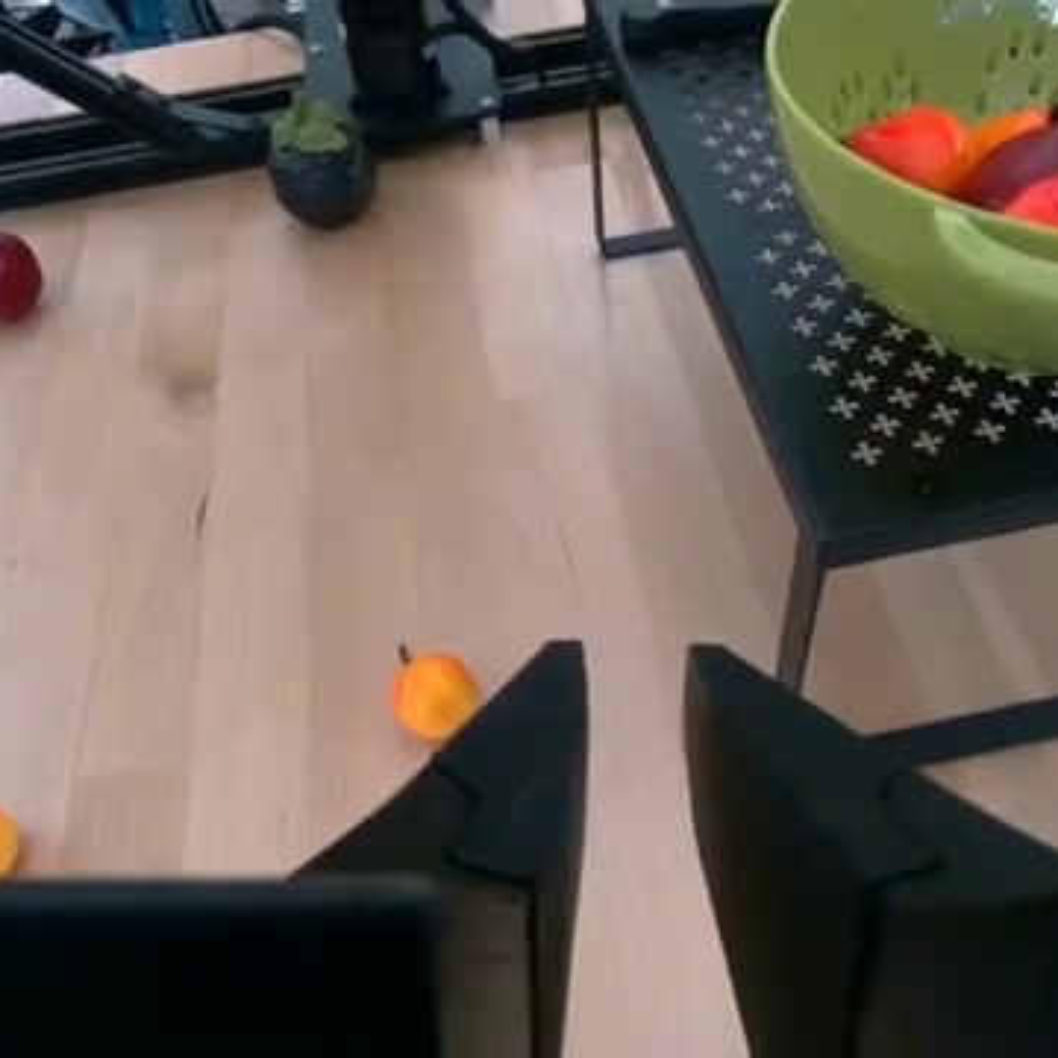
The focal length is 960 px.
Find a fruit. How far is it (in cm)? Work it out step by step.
Pixel: (430, 692)
Edges: (427, 742), (441, 657)
Size in the image = √((441 − 427)² + (742 − 657)²) = 86 px
Actual size ≈ 3.1 cm
Depth = focal length × actual size / size in the image = 960 × 3.1 / 86 = 34.6 cm
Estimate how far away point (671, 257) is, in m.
0.53
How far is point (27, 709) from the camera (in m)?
0.39
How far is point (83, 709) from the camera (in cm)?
38.9
